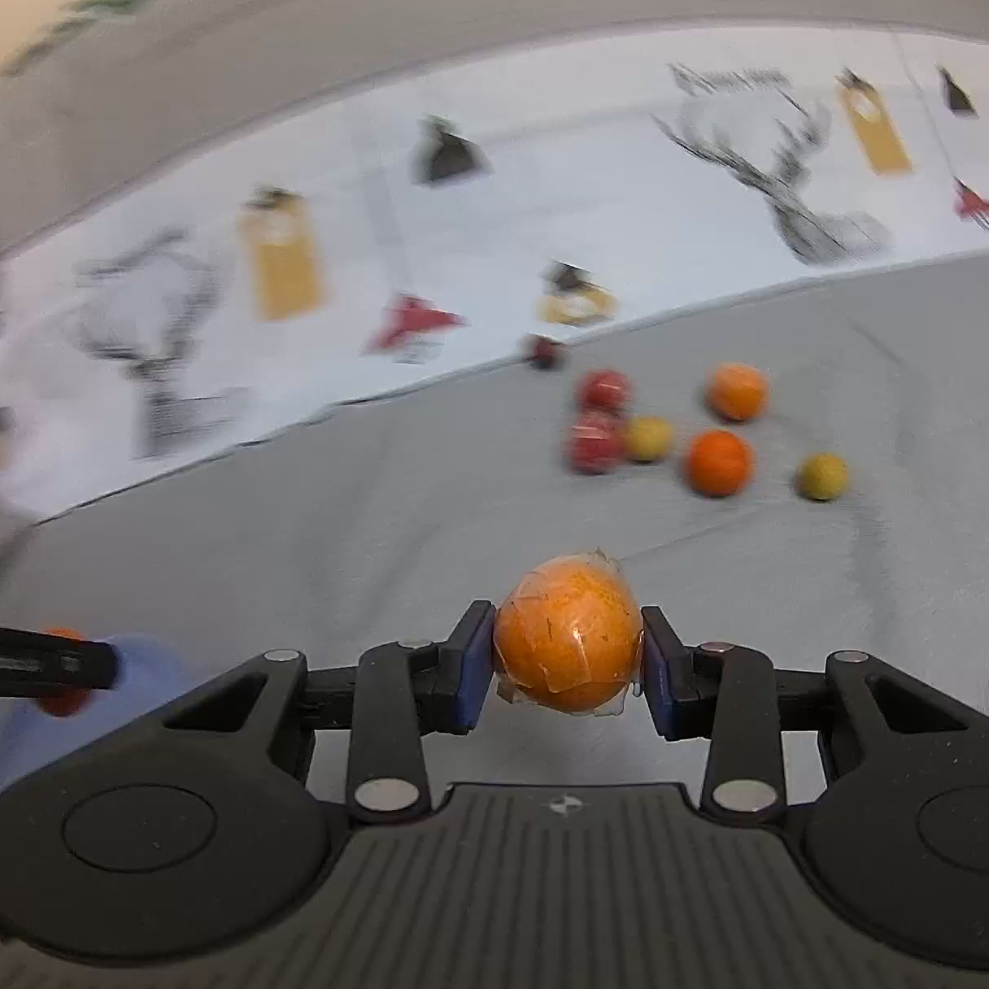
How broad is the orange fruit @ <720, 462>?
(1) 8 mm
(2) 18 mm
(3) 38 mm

3

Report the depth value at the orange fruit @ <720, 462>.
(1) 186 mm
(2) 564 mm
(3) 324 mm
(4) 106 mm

3

